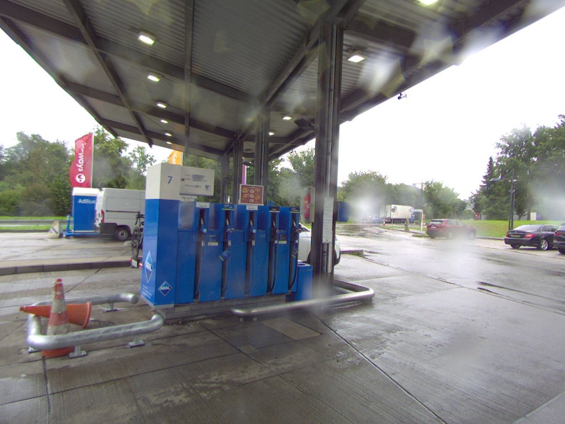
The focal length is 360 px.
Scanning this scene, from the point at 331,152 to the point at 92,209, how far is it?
16.1 metres

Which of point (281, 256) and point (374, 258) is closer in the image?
point (281, 256)

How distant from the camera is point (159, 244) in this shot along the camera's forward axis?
177 inches

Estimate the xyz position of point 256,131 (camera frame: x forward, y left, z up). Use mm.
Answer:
(12042, 886, 2592)

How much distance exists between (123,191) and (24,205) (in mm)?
27790

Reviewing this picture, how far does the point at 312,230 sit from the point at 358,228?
65.9 metres

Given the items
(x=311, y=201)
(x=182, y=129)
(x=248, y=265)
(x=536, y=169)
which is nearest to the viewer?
(x=248, y=265)

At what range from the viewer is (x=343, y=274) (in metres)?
8.54

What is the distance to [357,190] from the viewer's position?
7557 centimetres

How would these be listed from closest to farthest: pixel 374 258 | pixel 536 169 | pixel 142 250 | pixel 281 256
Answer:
pixel 142 250 → pixel 281 256 → pixel 374 258 → pixel 536 169

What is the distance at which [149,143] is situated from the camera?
79.7ft

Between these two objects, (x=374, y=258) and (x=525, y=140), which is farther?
(x=525, y=140)

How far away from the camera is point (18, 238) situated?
593 inches

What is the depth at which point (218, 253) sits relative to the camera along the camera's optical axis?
4986mm

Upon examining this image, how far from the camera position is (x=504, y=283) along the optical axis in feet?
27.5

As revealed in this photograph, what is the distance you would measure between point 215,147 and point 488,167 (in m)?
39.6

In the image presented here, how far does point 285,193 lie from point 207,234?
53.9 meters

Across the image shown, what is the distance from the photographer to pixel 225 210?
16.8 feet

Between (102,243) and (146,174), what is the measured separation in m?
11.1

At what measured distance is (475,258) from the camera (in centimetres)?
1301

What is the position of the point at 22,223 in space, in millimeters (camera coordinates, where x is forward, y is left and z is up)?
(22513, 16999, -732)

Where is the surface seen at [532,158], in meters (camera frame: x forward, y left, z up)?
(48.16, -32.23, 6.69)

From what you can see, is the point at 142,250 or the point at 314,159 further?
the point at 314,159
